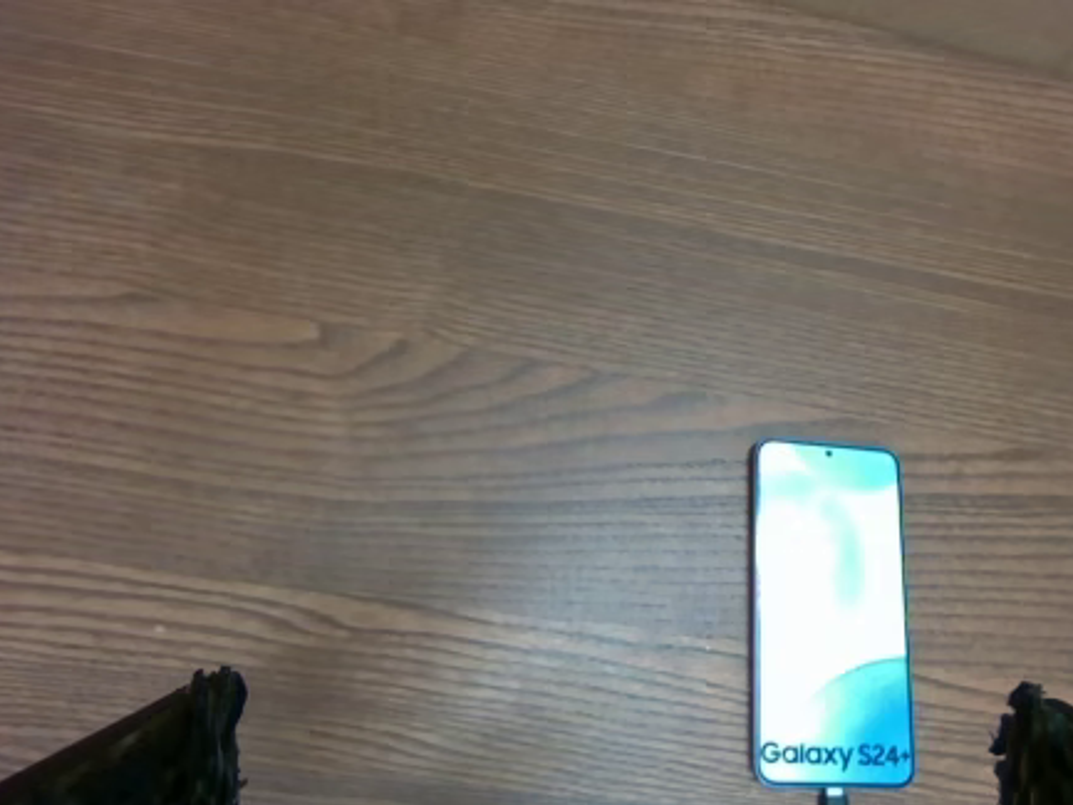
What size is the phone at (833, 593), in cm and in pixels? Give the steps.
Real span ≈ 15.5 cm
Edges: (833, 444), (833, 783)
Apparent span = 783 − 444 = 339 px
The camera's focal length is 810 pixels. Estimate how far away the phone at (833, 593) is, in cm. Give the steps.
Depth = focal length × real span / apparent span = 810 × 15.5 / 339 = 37.0 cm
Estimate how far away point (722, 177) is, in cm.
43.9
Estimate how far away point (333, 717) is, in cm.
33.1
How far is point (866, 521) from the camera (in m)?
0.388
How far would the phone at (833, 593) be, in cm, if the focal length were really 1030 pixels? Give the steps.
Depth = focal length × real span / apparent span = 1030 × 15.5 / 339 = 47.1 cm
